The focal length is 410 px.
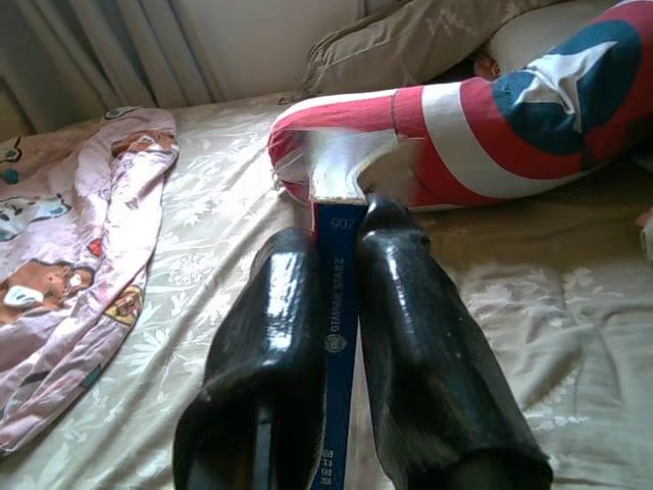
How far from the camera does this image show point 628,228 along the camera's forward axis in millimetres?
601

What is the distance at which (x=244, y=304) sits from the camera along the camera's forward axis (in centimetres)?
6.8

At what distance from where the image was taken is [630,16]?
1.968 ft

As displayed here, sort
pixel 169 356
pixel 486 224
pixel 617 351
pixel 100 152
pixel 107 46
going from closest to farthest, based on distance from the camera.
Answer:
1. pixel 617 351
2. pixel 169 356
3. pixel 486 224
4. pixel 100 152
5. pixel 107 46

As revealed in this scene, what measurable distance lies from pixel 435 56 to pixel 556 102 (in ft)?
1.986

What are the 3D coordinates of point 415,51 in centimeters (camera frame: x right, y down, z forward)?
(25.7, -52.4, 110.8)

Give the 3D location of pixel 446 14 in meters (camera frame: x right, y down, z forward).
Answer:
(0.327, -0.598, 1.056)

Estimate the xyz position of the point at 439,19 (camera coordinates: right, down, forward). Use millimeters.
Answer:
(310, -588, 1064)

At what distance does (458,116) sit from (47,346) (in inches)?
26.96

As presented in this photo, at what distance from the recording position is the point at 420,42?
1095 mm

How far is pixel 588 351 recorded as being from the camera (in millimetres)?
481

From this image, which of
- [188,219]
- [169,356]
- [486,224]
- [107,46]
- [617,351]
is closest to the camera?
[617,351]

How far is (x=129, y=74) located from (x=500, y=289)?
4.471 ft

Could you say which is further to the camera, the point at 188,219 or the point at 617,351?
the point at 188,219

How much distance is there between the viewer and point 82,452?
19.05 inches

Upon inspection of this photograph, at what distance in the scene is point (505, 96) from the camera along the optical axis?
24.06 inches

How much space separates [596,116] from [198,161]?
86.2 centimetres

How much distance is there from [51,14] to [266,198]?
1.005 metres

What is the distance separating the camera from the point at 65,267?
75.6cm

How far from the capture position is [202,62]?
1.361 m

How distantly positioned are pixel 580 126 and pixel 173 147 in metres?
0.948

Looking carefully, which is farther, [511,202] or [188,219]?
[188,219]

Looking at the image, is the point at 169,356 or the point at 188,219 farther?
the point at 188,219
